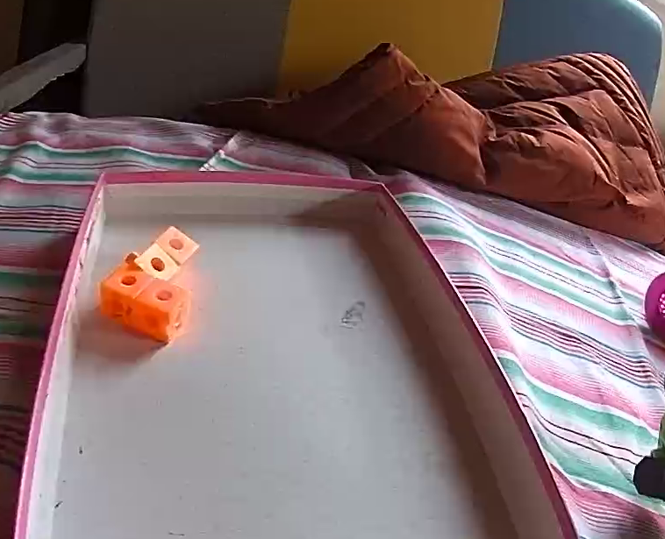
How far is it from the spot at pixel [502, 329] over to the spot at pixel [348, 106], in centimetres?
24.9 cm

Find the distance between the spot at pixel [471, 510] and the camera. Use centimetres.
19.6 cm

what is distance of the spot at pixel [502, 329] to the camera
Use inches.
11.6 in

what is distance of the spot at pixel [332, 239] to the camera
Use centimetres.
35.0 cm

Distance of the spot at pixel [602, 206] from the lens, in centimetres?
50.7 cm

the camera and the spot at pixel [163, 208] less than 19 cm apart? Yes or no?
No

